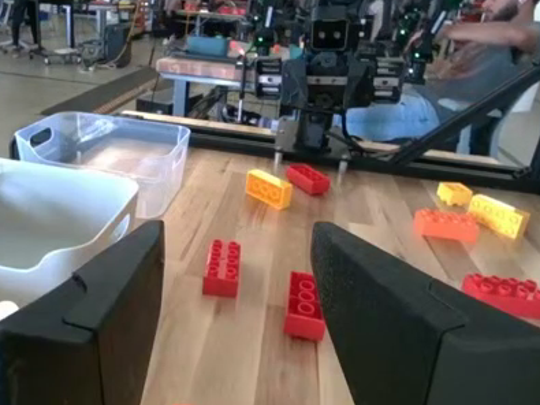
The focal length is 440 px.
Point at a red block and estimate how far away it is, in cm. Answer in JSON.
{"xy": [308, 179], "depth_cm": 63.1}
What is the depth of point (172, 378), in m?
0.31
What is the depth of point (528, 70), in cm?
64.3
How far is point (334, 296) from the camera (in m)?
0.09
